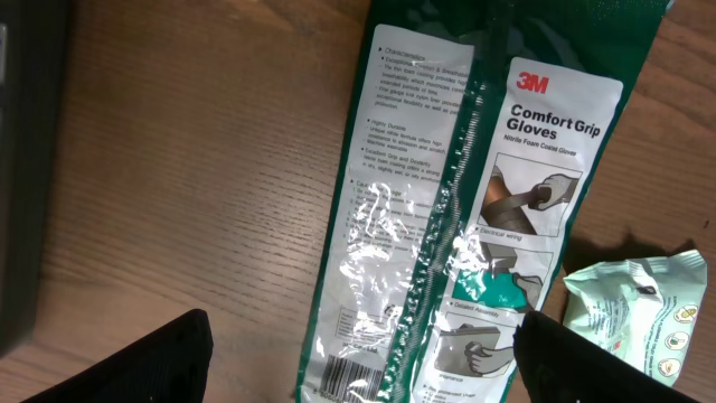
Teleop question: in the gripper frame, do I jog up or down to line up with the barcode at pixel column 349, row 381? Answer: down
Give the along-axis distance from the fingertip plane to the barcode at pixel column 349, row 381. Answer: 0.085m
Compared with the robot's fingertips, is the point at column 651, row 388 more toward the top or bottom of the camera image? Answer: bottom
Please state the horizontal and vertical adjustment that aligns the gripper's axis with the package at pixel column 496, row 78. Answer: 0.067m right, then 0.048m up
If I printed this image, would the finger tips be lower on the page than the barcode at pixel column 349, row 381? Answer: no
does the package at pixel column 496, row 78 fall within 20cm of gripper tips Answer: yes
